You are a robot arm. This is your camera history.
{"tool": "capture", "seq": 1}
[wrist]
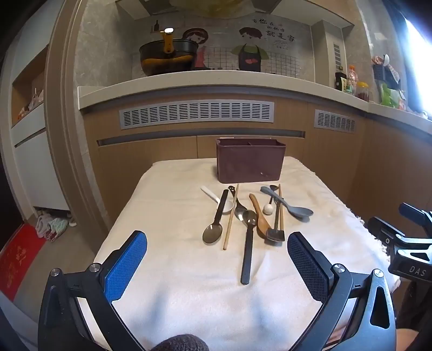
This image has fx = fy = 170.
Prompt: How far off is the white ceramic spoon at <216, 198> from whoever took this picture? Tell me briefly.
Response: That's 36.9 cm.

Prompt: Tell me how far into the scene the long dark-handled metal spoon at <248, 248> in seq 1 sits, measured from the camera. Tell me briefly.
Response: Looks like 24.4 cm.

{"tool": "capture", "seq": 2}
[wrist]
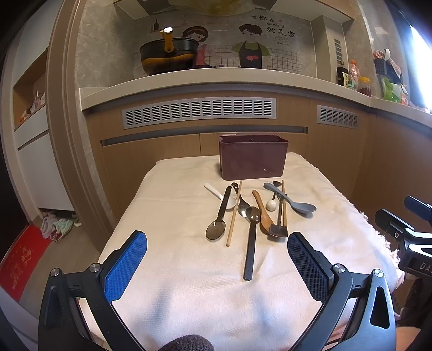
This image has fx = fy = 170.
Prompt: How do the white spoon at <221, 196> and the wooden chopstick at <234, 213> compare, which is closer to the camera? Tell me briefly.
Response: The wooden chopstick sits closer.

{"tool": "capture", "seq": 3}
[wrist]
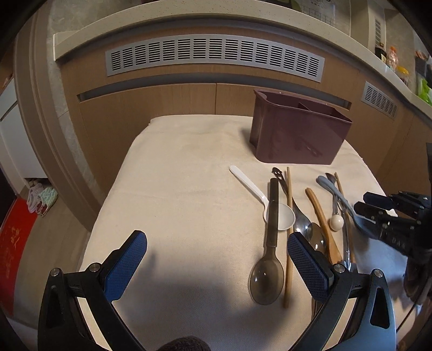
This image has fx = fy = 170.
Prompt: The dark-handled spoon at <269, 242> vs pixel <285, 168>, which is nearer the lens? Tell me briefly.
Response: Pretty sure it's the dark-handled spoon at <269, 242>.

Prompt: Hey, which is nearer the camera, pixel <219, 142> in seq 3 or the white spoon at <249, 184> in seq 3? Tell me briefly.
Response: It looks like the white spoon at <249, 184> in seq 3 is nearer.

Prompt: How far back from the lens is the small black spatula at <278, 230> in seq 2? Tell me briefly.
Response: Close to 26.5 cm.

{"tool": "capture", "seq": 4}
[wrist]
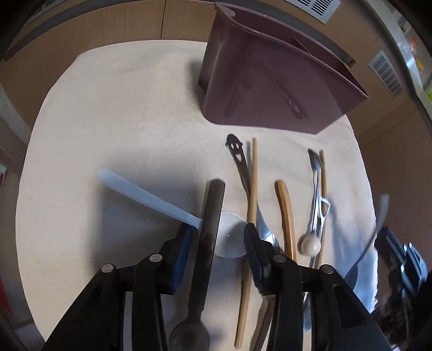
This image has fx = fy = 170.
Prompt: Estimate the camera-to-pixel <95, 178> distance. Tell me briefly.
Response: It's roughly 11.3 cm from the lens.

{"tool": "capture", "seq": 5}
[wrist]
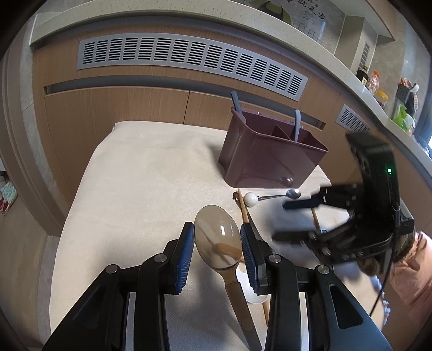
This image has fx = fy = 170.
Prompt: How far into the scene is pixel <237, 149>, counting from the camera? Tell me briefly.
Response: It's roughly 23.1 cm from the lens.

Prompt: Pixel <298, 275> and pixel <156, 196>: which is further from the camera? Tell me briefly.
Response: Pixel <156, 196>, it's more distant.

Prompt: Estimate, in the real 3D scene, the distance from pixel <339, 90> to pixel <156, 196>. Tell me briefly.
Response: roughly 58.1 cm

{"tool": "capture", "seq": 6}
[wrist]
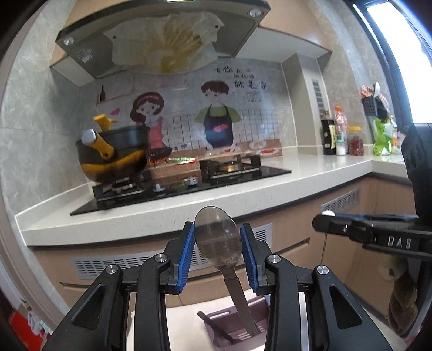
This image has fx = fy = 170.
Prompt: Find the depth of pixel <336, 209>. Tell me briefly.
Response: I'd estimate 47.5 cm.

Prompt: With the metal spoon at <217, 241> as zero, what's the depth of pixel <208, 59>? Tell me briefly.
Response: 60.4 cm more distance.

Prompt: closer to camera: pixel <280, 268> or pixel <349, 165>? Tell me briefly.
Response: It looks like pixel <280, 268> is nearer.

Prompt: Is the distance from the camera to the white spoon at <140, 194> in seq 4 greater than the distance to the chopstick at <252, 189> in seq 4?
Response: No.

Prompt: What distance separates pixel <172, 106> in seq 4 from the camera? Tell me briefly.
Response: Roughly 15.3 cm.

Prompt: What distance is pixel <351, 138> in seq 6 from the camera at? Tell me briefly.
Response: The camera is 67.5 cm from pixel <351, 138> in seq 6.

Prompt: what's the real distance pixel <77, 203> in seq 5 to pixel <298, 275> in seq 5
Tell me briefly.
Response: It's about 25.6 cm.

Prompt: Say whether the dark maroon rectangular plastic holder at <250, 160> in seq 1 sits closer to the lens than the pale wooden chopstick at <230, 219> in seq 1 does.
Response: No.

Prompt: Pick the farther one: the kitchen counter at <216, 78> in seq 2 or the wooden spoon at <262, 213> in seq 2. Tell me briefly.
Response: The kitchen counter, it's more distant.

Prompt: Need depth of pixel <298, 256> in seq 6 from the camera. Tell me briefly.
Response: Pixel <298, 256> in seq 6 sits about 46.1 cm away.

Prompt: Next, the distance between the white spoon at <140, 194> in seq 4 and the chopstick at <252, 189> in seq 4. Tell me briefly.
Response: They're about 9.3 cm apart.

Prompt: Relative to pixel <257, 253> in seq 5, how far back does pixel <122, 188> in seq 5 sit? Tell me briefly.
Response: The gap is 12.8 cm.

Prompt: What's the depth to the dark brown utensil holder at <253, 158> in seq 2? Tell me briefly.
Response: Around 41.5 cm.

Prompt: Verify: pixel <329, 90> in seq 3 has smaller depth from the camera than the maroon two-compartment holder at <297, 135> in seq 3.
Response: No.

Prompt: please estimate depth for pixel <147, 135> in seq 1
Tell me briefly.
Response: About 57.8 cm.

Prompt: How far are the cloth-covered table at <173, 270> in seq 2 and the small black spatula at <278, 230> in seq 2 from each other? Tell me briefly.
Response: 18.4 cm or so.

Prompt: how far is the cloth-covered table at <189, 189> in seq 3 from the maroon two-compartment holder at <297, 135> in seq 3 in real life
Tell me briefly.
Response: It's about 18.4 cm.

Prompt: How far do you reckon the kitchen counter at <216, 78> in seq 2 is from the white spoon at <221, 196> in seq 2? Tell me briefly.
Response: Roughly 39.2 cm.

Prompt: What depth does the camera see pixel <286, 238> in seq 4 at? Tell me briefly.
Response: Roughly 13.8 cm.

